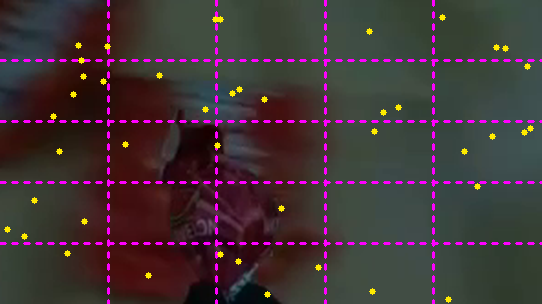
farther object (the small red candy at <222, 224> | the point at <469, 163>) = point at <469, 163>
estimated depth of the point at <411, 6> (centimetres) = 25.9
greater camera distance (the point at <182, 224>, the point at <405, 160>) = point at <405, 160>
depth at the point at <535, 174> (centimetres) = 22.0
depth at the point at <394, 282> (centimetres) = 17.5
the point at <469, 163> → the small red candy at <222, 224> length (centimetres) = 10.1
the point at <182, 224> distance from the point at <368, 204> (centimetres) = 6.5
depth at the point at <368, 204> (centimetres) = 19.0
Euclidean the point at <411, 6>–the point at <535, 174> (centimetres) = 8.4
